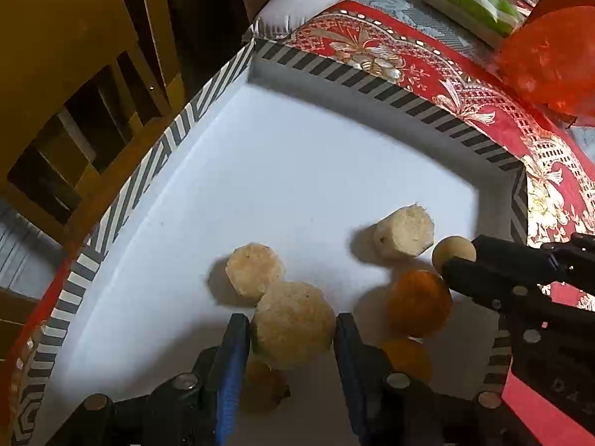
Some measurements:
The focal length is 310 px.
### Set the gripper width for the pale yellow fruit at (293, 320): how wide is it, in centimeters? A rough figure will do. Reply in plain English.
The pale yellow fruit at (293, 320) is roughly 3 centimeters across.

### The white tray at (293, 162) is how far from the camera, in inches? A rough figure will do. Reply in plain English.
The white tray at (293, 162) has a depth from the camera of 8 inches.

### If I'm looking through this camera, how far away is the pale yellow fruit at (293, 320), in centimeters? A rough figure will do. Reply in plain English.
The depth of the pale yellow fruit at (293, 320) is 11 centimeters.

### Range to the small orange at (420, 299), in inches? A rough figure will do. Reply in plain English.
The distance between the lens and the small orange at (420, 299) is 6 inches.

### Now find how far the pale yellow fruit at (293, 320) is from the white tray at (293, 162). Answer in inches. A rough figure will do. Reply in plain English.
Straight-line distance, the white tray at (293, 162) to the pale yellow fruit at (293, 320): 5 inches.

